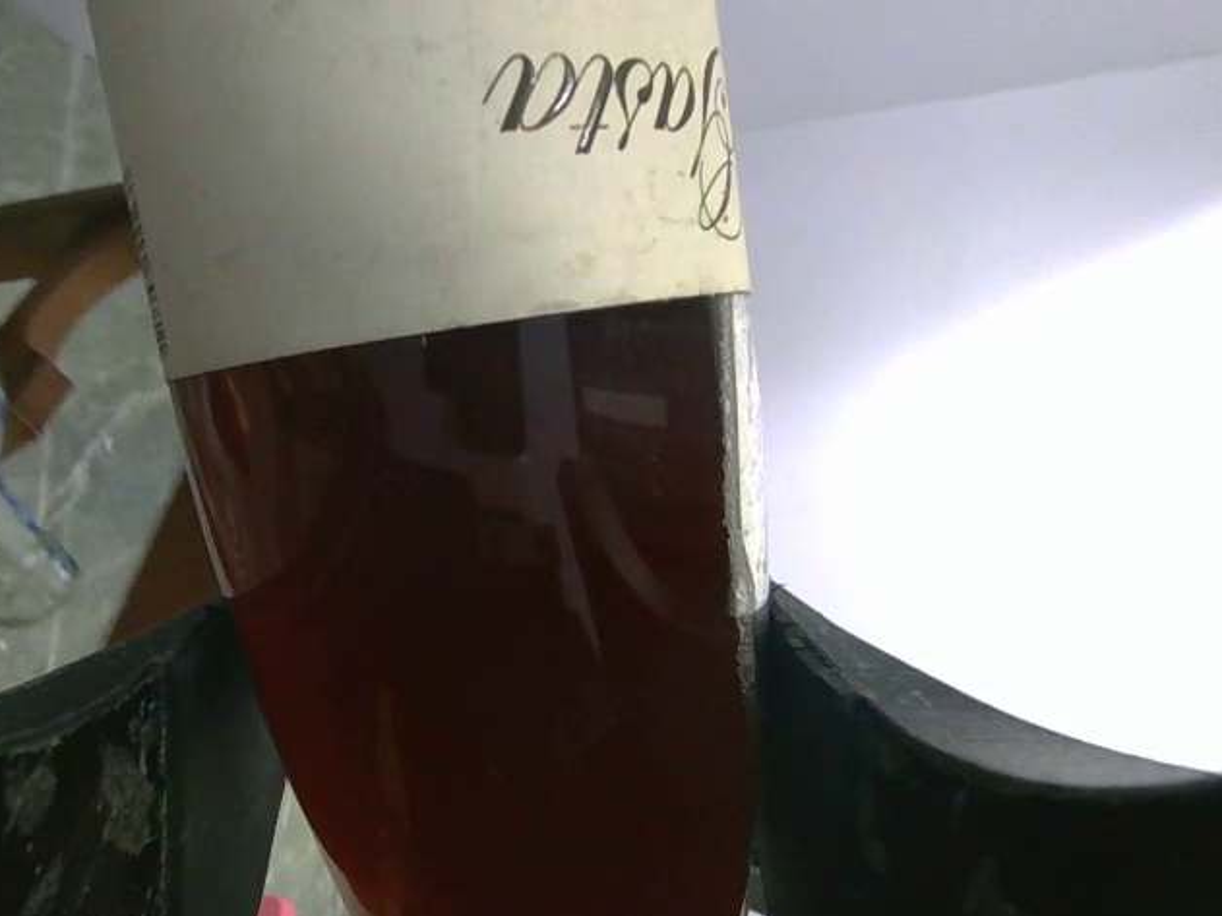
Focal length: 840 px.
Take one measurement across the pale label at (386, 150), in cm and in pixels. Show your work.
Real size ≈ 5.8 cm
Opposite edges: (133, 189), (727, 99)
Size in pixels = √((727 − 133)² + (189 − 99)²) = 601 px
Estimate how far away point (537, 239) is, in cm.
7.3
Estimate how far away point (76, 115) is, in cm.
51.4
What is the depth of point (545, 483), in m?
0.077
